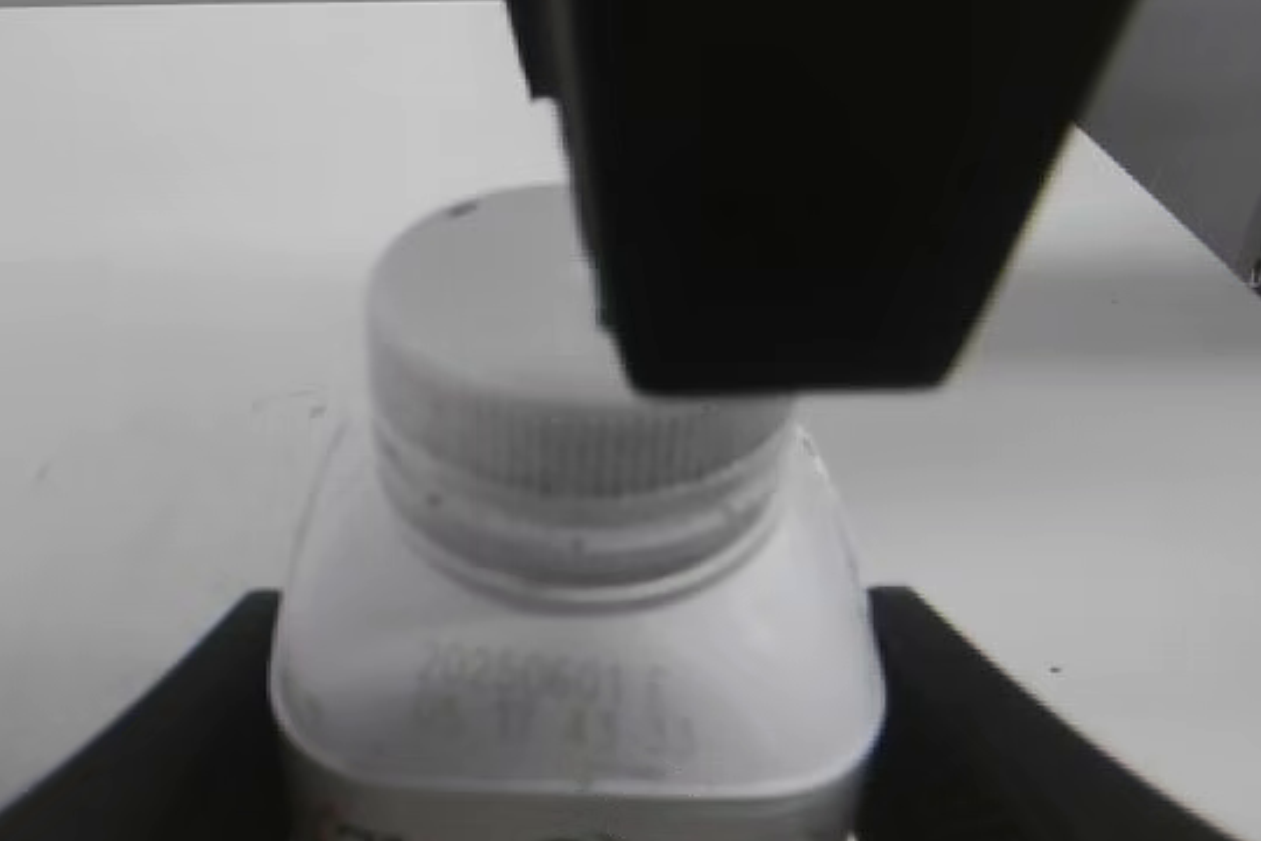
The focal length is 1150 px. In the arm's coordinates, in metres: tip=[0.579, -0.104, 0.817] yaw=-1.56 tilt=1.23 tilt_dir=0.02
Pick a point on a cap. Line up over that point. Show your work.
Cap: at (503, 370)
Spot straight below the gripper: (577, 681)
Error right in the picture ~ -0.005 m
Error up in the picture ~ 0.000 m
Picture right, in the arm's axes = (cos(yaw), sin(yaw)) = (cos(-1.56), sin(-1.56)) = (0.011, -1.000)
Picture up, in the arm's axes = (-sin(yaw), cos(yaw)) = (1.000, 0.011)
Move = error right * picture right + error up * picture up = -0.005 * (0.011, -1.000) + 0.000 * (1.000, 0.011) = (0.000, 0.005) m
Goal = tip + move = (0.579, -0.104) + (0.000, 0.005) = (0.579, -0.099) m
Distance to move = sqrt(0.000**2 + 0.005**2) = 0.005 m
Lined up to begin with (within 0.02 m)? 0.005 < 0.02, so yes
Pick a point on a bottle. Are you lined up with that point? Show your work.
Bottle: at (573, 720)
Spot straight below the gripper: (577, 681)
Error right in the picture ~ 0.000 m
Error up in the picture ~ -0.016 m
Picture right, in the arm's axes = (cos(yaw), sin(yaw)) = (cos(-1.56), sin(-1.56)) = (0.011, -1.000)
Picture up, in the arm's axes = (-sin(yaw), cos(yaw)) = (1.000, 0.011)
Move = error right * picture right + error up * picture up = 0.000 * (0.011, -1.000) + (-0.016) * (1.000, 0.011) = (-0.016, 0.000) m
Goal = tip + move = (0.579, -0.104) + (-0.016, 0.000) = (0.563, -0.104) m
Distance to move = sqrt((-0.016)**2 + 0.000**2) = 0.016 m
Lined up (within 0.02 m)? 0.016 < 0.02, so yes
